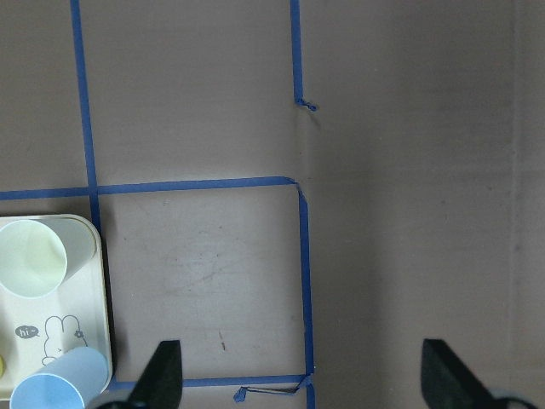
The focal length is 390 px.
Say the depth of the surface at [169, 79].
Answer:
43.8 centimetres
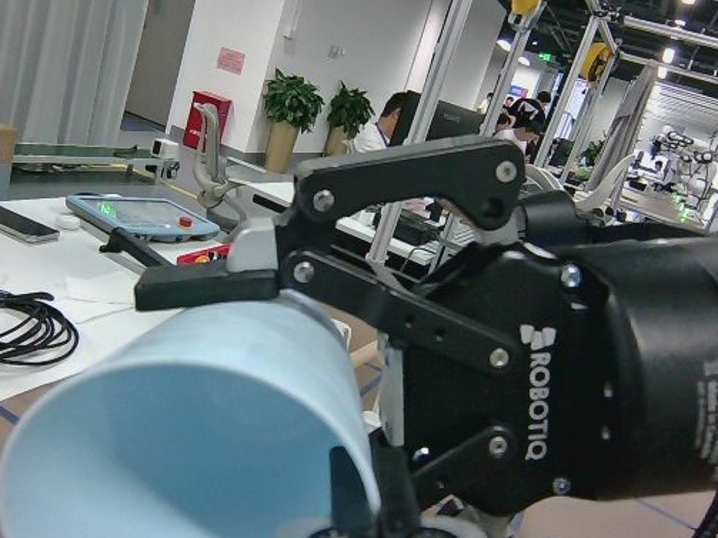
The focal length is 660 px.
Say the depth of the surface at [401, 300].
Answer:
17.3 centimetres
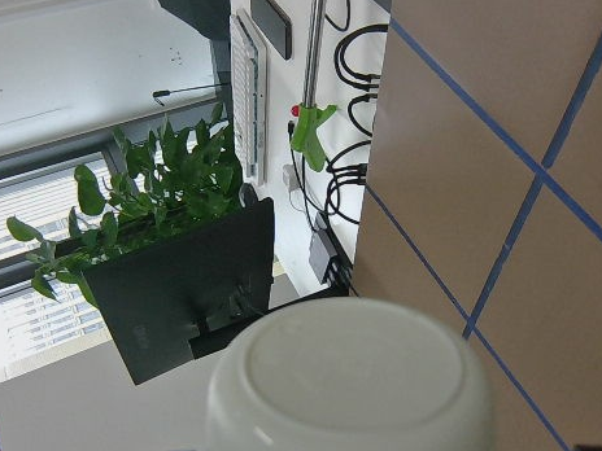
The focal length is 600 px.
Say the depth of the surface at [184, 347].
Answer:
122.3 centimetres
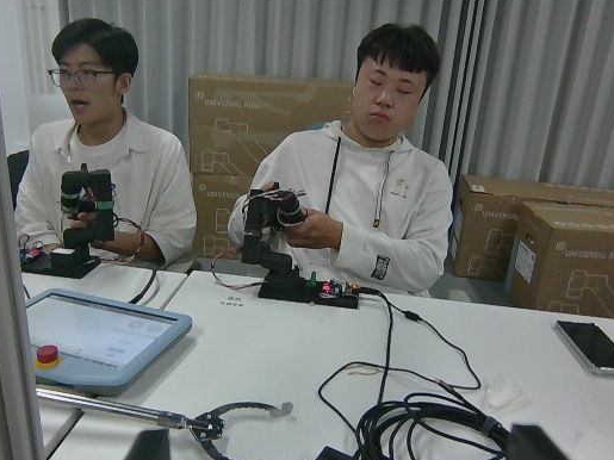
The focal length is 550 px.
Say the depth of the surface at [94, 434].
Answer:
70.1 centimetres
